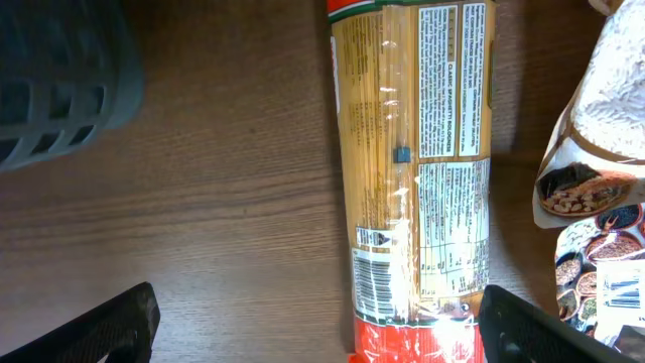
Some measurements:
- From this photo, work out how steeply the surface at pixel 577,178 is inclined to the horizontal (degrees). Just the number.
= 38
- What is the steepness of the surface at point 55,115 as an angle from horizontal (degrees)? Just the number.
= 81
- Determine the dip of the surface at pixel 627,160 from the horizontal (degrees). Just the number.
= 22
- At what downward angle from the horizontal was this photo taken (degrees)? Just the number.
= 72
